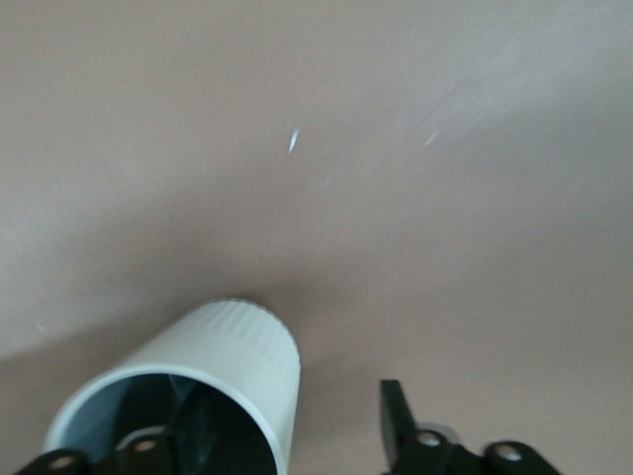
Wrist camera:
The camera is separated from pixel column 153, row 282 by twenty-three centimetres.
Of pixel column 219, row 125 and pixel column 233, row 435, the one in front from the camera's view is pixel column 233, row 435.
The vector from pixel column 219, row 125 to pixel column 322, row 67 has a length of six centimetres.
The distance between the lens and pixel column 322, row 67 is twenty-one centimetres.
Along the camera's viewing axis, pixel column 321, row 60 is twenty-one centimetres out.
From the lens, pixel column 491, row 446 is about ten centimetres away.
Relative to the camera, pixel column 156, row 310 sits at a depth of twenty-three centimetres.
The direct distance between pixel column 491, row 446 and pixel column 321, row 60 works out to nineteen centimetres.
